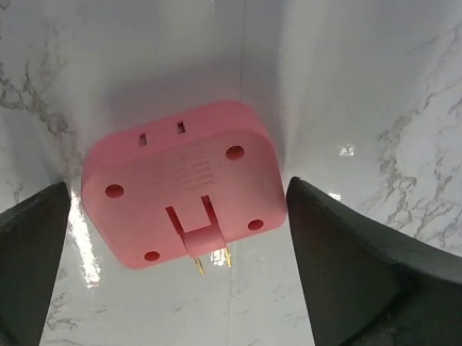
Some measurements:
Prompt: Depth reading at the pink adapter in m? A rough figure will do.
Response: 0.13 meters from the camera.

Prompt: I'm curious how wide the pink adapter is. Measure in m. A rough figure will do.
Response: 0.06 meters, roughly.

